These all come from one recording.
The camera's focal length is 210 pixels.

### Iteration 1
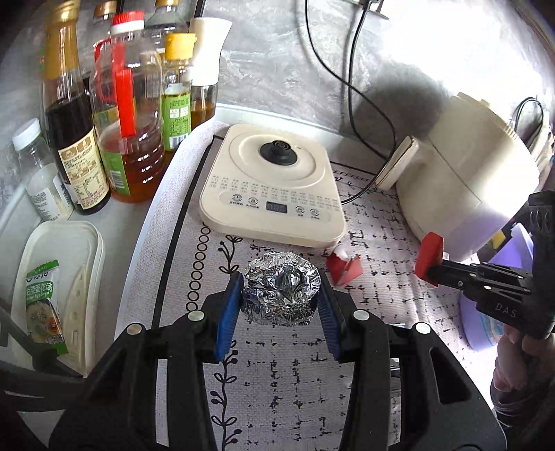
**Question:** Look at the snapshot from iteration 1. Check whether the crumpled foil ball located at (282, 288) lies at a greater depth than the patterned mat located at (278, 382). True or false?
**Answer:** false


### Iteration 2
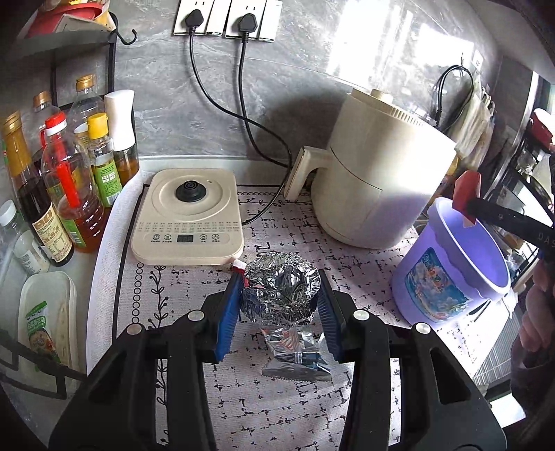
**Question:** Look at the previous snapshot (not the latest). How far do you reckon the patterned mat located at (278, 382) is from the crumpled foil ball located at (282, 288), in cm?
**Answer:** about 11.1 cm

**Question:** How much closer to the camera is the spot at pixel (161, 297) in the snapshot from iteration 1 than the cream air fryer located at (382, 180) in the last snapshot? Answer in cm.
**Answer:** 11.4 cm


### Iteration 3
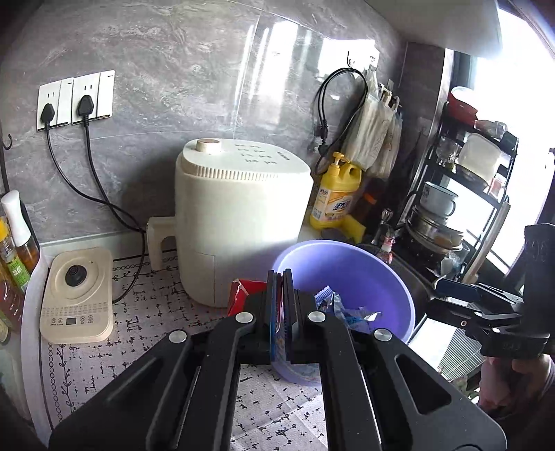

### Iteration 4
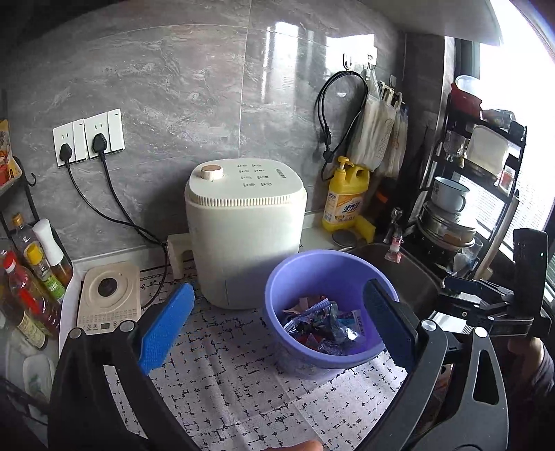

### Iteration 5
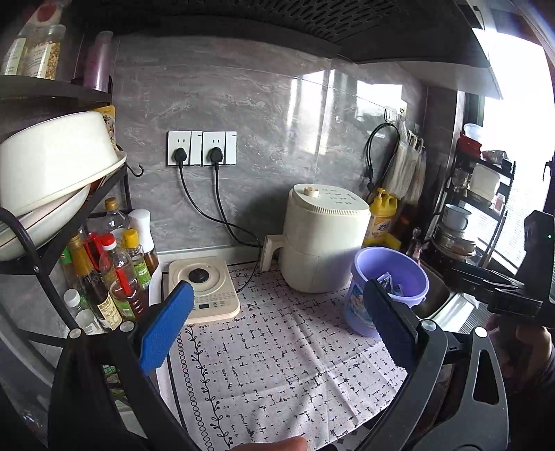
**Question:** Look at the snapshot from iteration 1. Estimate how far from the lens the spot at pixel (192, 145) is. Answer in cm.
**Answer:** about 26.8 cm

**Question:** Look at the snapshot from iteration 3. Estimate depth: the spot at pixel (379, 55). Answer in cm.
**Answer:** about 47.2 cm

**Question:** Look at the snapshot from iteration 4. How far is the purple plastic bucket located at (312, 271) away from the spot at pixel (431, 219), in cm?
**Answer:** about 47.6 cm

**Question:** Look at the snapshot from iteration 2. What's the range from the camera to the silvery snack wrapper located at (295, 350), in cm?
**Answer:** about 18.9 cm

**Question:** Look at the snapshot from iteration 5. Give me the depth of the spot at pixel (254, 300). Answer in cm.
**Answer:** about 52.1 cm

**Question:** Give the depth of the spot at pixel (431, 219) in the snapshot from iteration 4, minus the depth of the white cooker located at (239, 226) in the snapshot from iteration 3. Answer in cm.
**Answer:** 27.7 cm

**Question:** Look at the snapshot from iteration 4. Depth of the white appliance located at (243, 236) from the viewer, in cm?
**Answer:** about 30.8 cm

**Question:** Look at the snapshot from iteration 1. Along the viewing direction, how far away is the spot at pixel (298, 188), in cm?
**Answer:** about 26.5 cm

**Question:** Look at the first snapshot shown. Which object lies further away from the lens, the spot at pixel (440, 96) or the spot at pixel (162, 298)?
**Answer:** the spot at pixel (440, 96)

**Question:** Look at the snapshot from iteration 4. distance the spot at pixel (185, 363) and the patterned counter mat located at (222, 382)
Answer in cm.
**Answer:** about 7.5 cm

